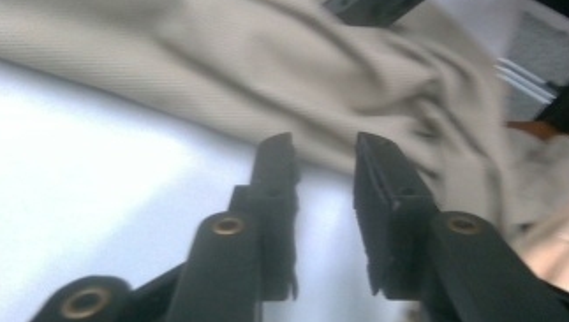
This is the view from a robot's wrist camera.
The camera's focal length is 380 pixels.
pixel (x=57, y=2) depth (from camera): 0.119 metres
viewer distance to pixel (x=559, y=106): 0.368 metres
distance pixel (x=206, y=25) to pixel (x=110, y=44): 0.031 metres
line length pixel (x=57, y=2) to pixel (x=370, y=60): 0.104 metres
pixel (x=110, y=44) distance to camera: 0.120 metres
